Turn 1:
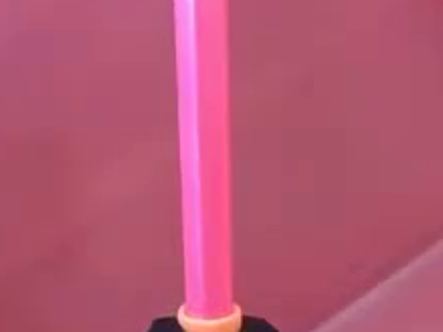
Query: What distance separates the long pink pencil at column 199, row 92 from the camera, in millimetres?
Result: 96 mm
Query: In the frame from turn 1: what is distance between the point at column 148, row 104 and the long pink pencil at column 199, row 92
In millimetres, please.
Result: 63 mm
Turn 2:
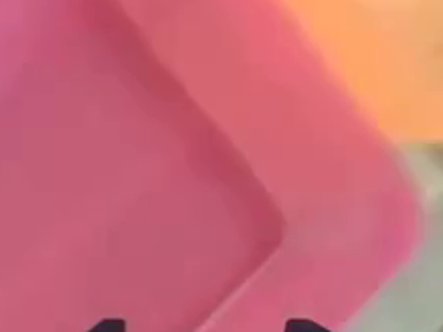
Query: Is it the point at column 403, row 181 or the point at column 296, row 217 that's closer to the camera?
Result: the point at column 403, row 181
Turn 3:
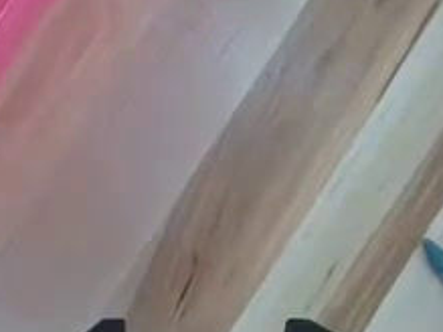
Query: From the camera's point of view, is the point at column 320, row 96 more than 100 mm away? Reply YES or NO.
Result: YES
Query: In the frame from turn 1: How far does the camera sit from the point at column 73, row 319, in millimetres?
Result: 155 mm
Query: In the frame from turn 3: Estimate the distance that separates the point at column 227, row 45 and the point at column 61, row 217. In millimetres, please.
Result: 88 mm
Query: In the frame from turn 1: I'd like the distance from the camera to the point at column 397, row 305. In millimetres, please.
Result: 171 mm
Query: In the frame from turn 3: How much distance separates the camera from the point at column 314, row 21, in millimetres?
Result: 257 mm
